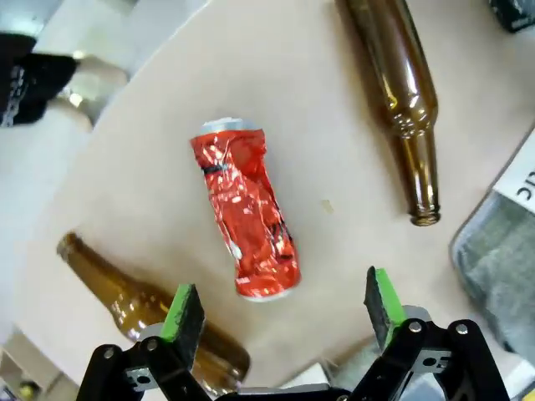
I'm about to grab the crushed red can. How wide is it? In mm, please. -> It measures about 43 mm.
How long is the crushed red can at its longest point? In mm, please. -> Looks like 126 mm.
